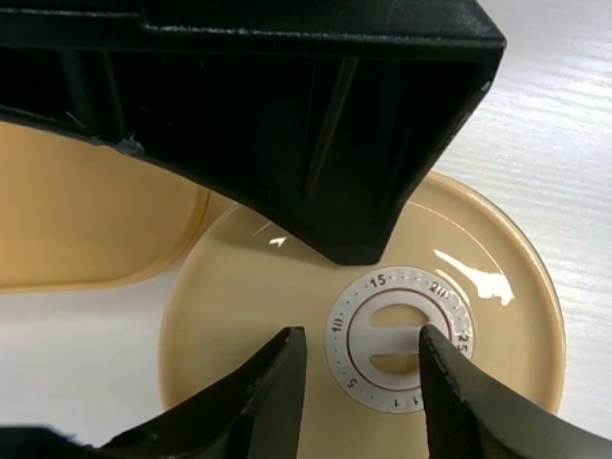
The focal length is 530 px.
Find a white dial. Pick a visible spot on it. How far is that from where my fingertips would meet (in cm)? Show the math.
Where the fingertips would meet: pixel (358, 339), depth: about 14.9 cm
White dial: pixel (355, 341), depth: about 15.1 cm
Forward = object depth - fingertip depth = 15.1 - 14.9 = 0.2 cm
Right of the fingertips: about -0.1 cm
Down from the fingertips: about 0.1 cm
Distance = sqrt(forward^2 + right^2 + down^2) = sqrt(0.2^2 + (-0.1)^2 + 0.1^2) = 0.2 cm
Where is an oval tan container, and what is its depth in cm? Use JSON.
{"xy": [458, 267], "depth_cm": 14.6}
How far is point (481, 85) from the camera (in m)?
0.083
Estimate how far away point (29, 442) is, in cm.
3.5
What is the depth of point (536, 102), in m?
0.203
